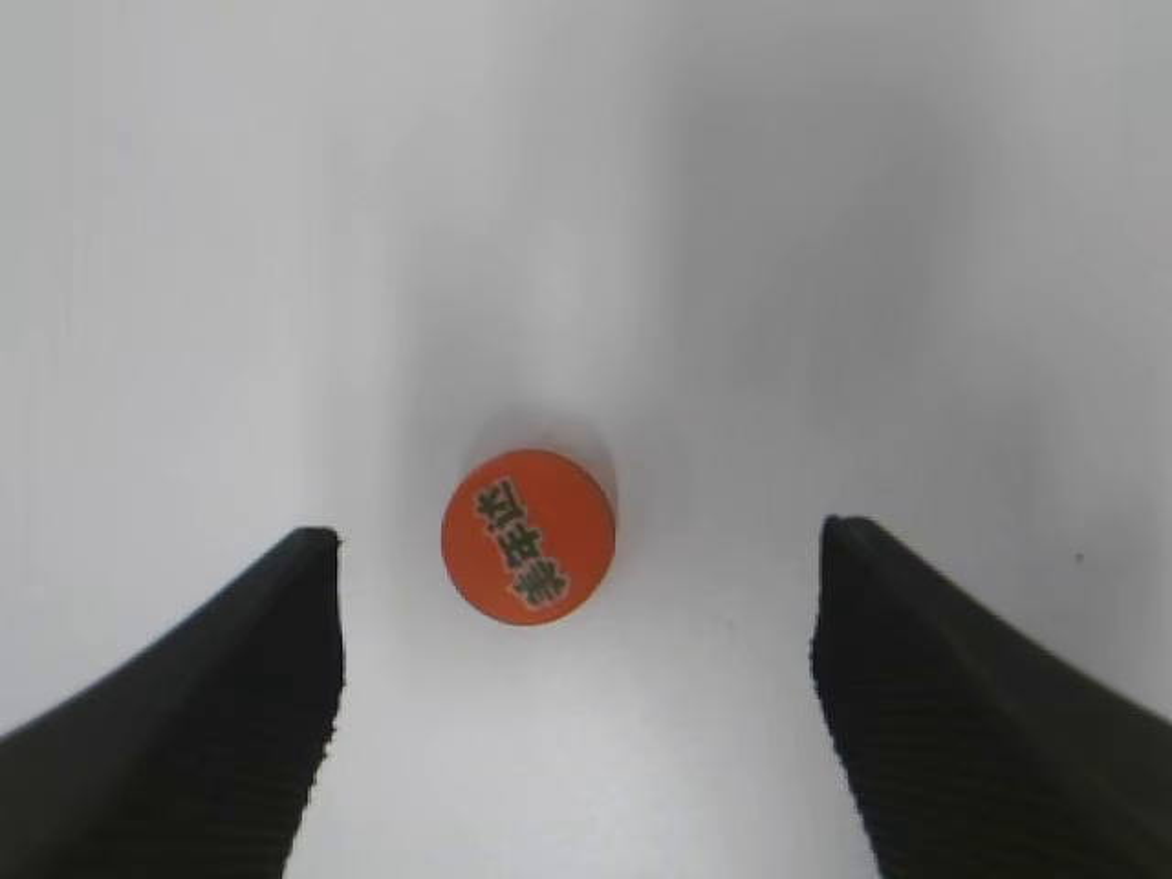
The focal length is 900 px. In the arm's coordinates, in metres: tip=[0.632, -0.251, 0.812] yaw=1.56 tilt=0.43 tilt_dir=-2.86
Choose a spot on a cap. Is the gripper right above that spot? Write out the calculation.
Cap: pixel (528, 535)
Spot straight below the gripper: (598, 560)
Gap right in the image ≈ -0.012 m
Gap up in the image ≈ 0.004 m
Image right, in the arm's axes = (cos(yaw), sin(yaw)) = (cos(1.56), sin(1.56)) = (0.011, 1.000)
Image up, in the arm's axes = (-sin(yaw), cos(yaw)) = (-1.000, 0.011)
Move = gap right × image right + gap up × image up = -0.012 × (0.011, 1.000) + 0.004 × (-1.000, 0.011) = (-0.004, -0.012) m
New position = tip + move = (0.632, -0.251) + (-0.004, -0.012) = (0.628, -0.263) m
Distance to move = √((-0.004)² + (-0.012)²) = 0.013 m
Lined up (within 0.02 m)? 0.013 < 0.02, so yes
